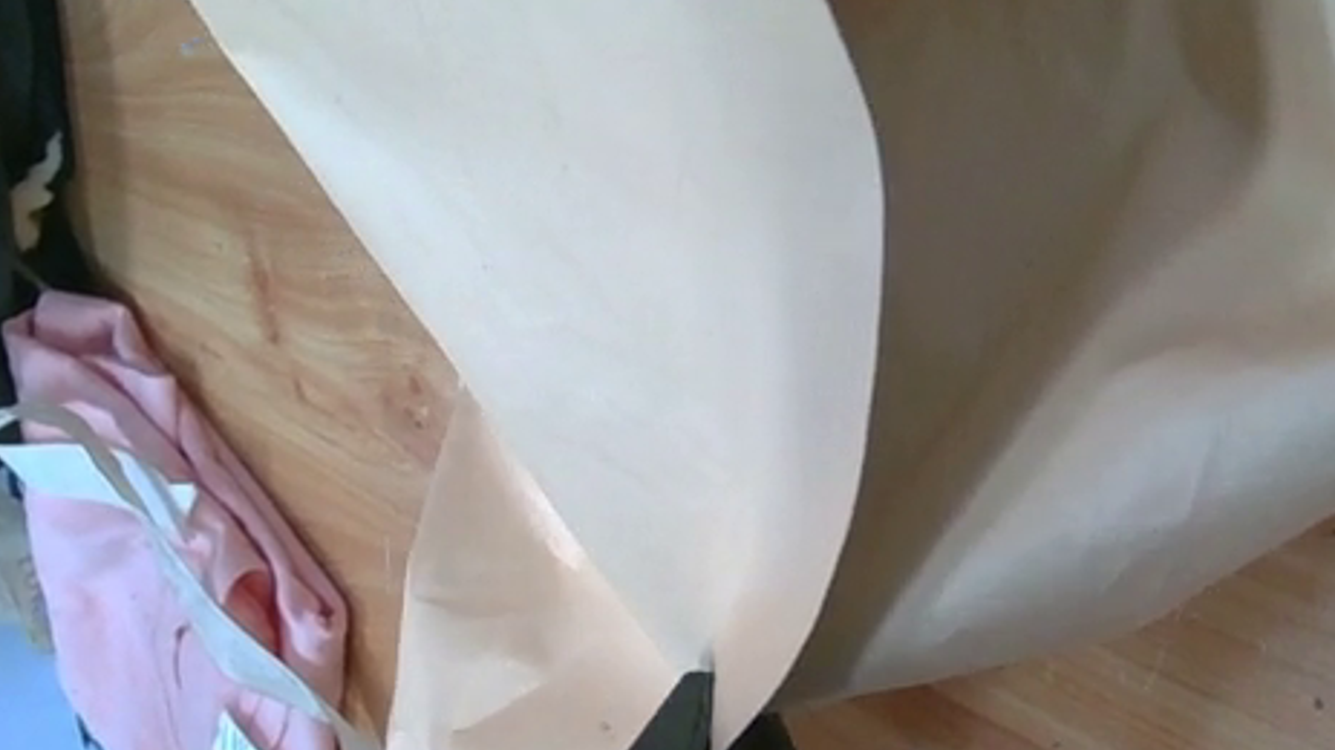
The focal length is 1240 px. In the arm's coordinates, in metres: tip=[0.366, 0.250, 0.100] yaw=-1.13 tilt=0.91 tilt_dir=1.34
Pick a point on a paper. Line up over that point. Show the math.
Paper: at (1293, 139)
Spot straight below the gripper: (1085, 548)
Offset right in the image: about 0.033 m
Offset up in the image: about 0.065 m
Image right, in the arm's axes = (cos(yaw), sin(yaw)) = (cos(-1.13), sin(-1.13)) = (0.427, -0.904)
Image up, in the arm's axes = (-sin(yaw), cos(yaw)) = (0.904, 0.427)
Move = offset right * image right + offset up * image up = 0.033 * (0.427, -0.904) + 0.065 * (0.904, 0.427) = (0.073, -0.002) m
New position = tip + move = (0.366, 0.250) + (0.073, -0.002) = (0.439, 0.248) m
Length of the move = sqrt(0.073^2 + (-0.002)^2) = 0.073 m
Lined up before the move (within 0.02 m)? 0.073 >= 0.02, so no
